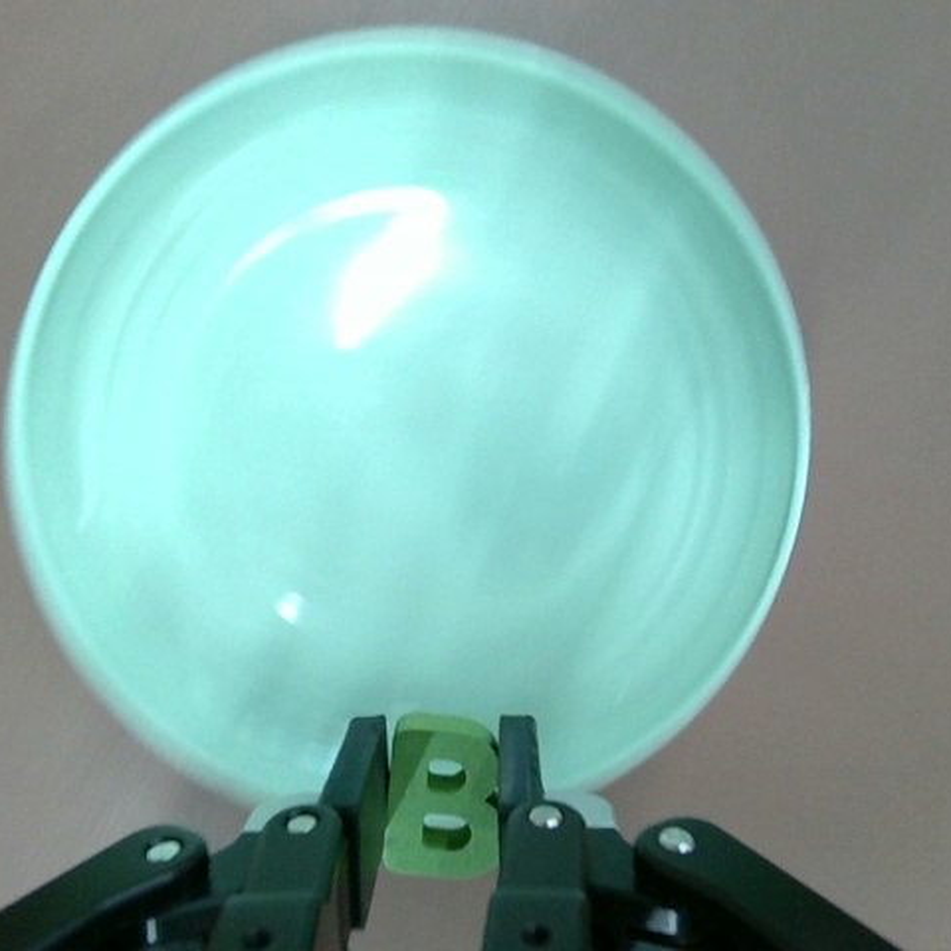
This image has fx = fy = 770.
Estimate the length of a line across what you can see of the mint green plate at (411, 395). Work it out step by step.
Actual size ≈ 19.4 cm
Opposite edges: (9, 425), (805, 397)
Apparent size = √((805 - 9)² + (425 - 397)²) = 796 px
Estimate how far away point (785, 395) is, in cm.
19.7
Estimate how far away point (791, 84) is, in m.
0.208
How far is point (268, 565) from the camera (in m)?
0.213
